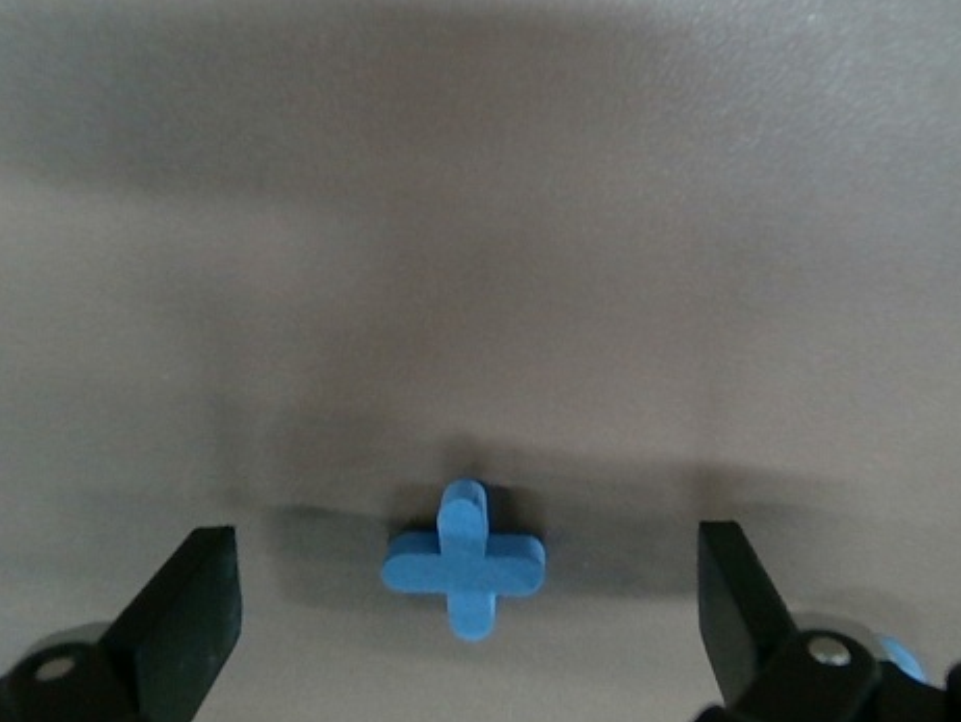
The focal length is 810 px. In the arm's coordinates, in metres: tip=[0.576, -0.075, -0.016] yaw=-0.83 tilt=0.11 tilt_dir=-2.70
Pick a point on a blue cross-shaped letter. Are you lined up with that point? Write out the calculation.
Blue cross-shaped letter: pixel (462, 562)
Going straight down, the gripper lands at: (467, 541)
Gap right in the picture ≈ 0.001 m
Gap up in the picture ≈ 0.007 m (measured parallel to the ground, though from here the point appears below the landing spot)
Picture right, in the arm's axes = (cos(yaw), sin(yaw)) = (cos(-0.83), sin(-0.83)) = (0.675, -0.738)
Picture up, in the arm's axes = (-sin(yaw), cos(yaw)) = (0.738, 0.675)
Move = gap right × picture right + gap up × picture up = 0.001 × (0.675, -0.738) + 0.007 × (0.738, 0.675) = (0.006, 0.004) m
Target = tip + move = (0.576, -0.075) + (0.006, 0.004) = (0.582, -0.071) m
Distance to move = √(0.006² + 0.004²) = 0.007 m
Lined up (within 0.02 m)? 0.007 < 0.02, so yes
